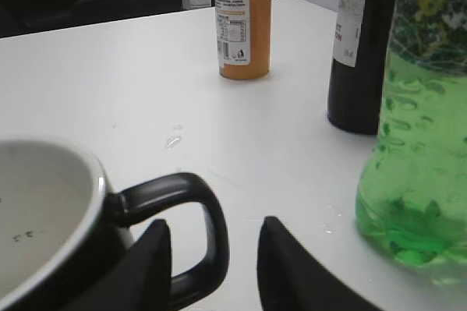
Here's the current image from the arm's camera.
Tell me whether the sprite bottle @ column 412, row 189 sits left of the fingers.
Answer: no
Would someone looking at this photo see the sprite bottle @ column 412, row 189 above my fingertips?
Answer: yes
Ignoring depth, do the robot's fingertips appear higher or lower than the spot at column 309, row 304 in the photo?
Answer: higher
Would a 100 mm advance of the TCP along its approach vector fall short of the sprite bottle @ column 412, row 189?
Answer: no
